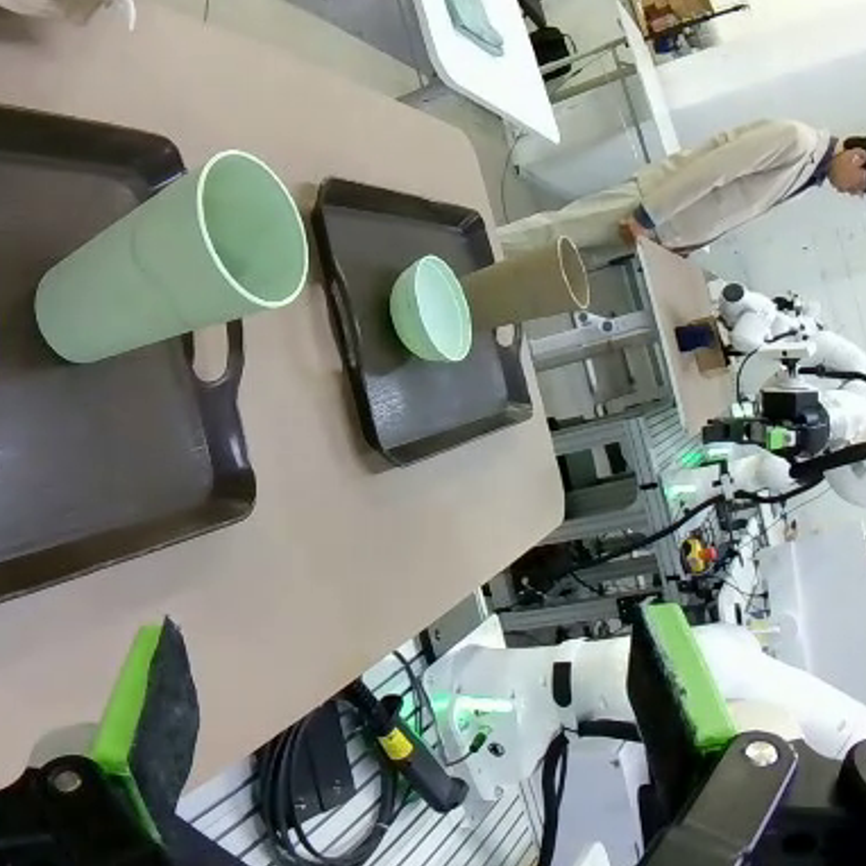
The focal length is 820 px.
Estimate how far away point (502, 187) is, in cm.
409.2
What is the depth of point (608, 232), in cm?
266.1
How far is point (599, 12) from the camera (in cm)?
374.0
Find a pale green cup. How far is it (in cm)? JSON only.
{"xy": [191, 266], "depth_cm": 38.8}
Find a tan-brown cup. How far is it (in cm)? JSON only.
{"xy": [545, 282], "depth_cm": 89.4}
